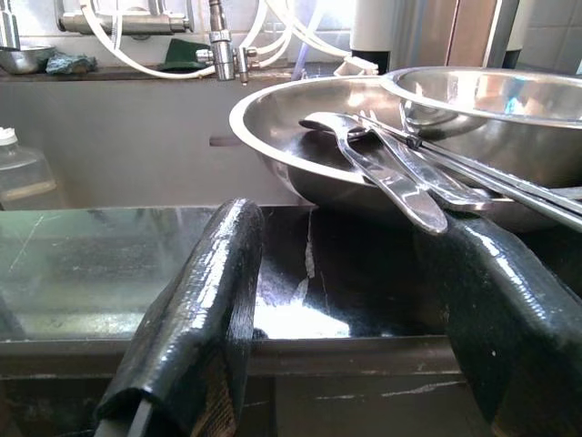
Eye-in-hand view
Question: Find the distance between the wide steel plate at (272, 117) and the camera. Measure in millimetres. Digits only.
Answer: 216

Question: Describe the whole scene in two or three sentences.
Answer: Two dark gripper fingers reach toward a glossy dark counter edge, where shiny metal bowls sit on the right with a spoon and other metal utensils resting on them. Behind them is a grey panel, with white hoses and metal fittings in front of a tiled wall above it. A translucent bottle stands at the left edge.

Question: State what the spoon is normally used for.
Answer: Eating, stirring or serving food.

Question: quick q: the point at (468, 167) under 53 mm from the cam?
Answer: No

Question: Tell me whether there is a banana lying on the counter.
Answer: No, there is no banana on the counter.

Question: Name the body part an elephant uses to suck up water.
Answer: An elephant sucks up water with its trunk.

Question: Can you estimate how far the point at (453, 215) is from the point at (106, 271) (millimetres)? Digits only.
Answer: 119

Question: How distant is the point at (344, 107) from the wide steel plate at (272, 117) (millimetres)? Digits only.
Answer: 60

